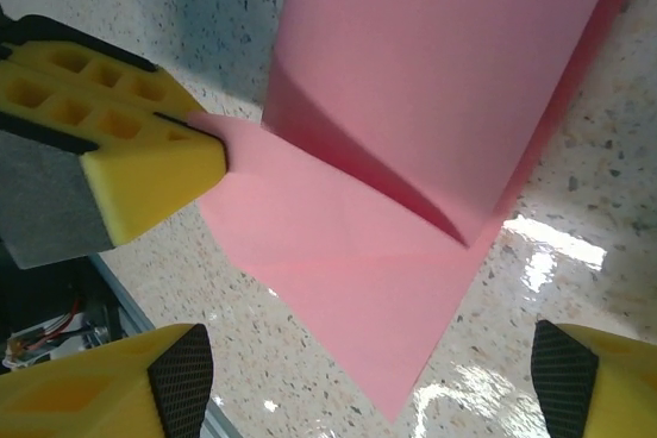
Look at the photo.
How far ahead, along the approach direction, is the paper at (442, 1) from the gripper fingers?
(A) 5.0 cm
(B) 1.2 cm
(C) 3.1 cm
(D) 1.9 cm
(A) 5.0 cm
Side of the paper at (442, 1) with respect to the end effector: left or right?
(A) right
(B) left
(A) right
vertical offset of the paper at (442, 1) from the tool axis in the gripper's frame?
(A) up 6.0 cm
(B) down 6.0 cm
(A) up 6.0 cm
